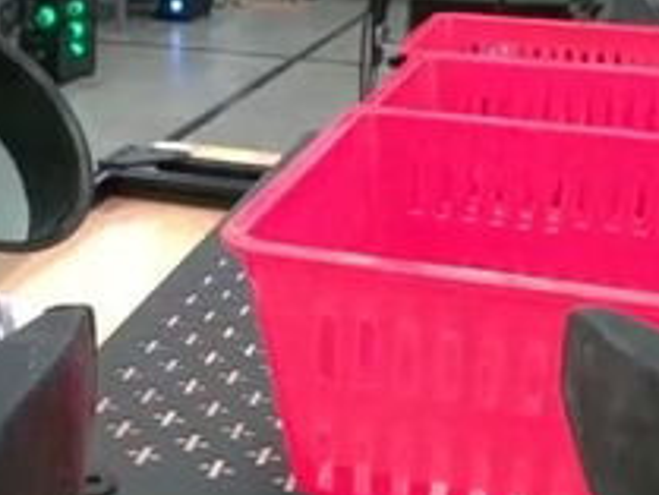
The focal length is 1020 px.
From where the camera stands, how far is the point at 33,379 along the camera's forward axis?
0.085 metres

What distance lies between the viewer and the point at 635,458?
9.5 centimetres

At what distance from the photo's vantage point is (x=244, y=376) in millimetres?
325

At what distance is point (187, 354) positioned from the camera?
0.334 meters

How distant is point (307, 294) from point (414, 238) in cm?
12.1

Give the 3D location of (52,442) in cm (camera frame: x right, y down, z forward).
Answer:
(-2.4, 1.7, 8.7)

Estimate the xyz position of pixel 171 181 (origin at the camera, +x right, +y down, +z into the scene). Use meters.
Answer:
(-0.129, -0.054, 0.819)

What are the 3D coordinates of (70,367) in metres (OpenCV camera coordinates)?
(-0.024, 0.011, 0.093)

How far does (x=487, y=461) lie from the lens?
23.9 centimetres

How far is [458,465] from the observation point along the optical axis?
24.2cm

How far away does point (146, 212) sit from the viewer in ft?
2.585

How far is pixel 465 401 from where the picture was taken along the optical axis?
23.2 cm

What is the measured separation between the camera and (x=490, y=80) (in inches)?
14.84

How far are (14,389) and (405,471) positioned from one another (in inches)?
6.90
